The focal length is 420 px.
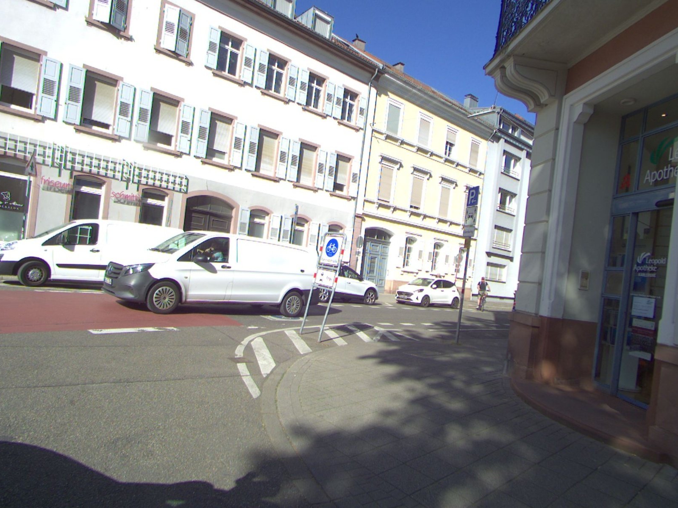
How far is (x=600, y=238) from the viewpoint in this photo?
5.52 metres

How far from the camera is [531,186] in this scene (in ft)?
20.0

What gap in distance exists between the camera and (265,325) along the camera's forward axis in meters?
9.33

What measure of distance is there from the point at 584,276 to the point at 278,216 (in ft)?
53.2

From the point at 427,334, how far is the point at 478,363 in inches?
181

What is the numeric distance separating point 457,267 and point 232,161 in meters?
14.7

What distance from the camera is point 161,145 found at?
16998 mm

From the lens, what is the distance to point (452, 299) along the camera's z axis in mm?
21888

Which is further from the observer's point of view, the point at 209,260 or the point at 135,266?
the point at 209,260

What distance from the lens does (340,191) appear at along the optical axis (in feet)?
76.4

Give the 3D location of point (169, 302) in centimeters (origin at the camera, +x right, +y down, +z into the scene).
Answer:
(-354, 98, 862)

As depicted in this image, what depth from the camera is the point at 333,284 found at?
8.33 meters

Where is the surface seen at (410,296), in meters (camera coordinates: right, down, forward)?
(3.47, 2.03, 20.51)

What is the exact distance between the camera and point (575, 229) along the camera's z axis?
548cm

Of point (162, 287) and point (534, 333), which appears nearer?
point (534, 333)

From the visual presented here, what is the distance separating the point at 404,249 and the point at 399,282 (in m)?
2.02

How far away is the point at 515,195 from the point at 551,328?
31.1m

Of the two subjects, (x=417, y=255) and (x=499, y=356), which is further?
(x=417, y=255)

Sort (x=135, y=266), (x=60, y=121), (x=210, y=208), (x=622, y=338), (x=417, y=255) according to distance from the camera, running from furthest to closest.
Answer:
1. (x=417, y=255)
2. (x=210, y=208)
3. (x=60, y=121)
4. (x=135, y=266)
5. (x=622, y=338)

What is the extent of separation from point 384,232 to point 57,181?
16955 mm

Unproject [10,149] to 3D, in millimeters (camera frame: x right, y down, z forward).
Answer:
(-11012, -3387, 13739)

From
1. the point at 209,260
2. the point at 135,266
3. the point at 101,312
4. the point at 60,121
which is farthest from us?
the point at 60,121

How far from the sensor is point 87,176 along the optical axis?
49.9ft
